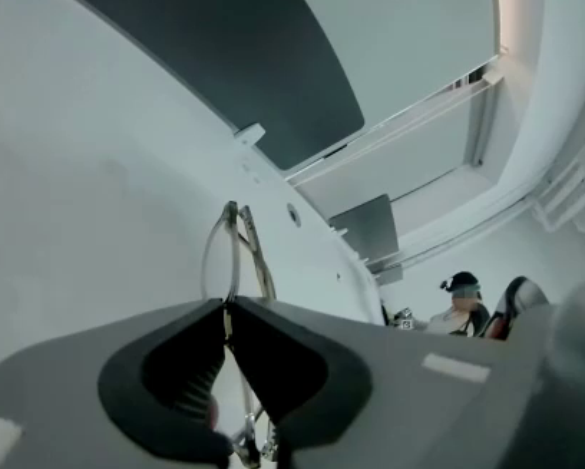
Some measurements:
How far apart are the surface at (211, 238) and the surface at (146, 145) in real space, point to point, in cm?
14.1 cm
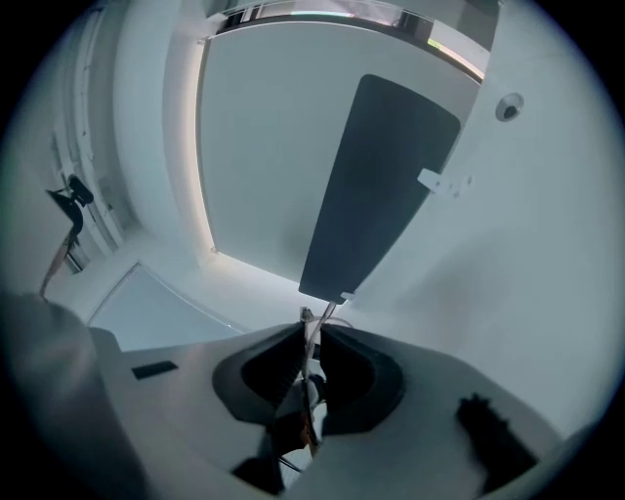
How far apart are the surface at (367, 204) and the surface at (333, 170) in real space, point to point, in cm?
12.5 cm
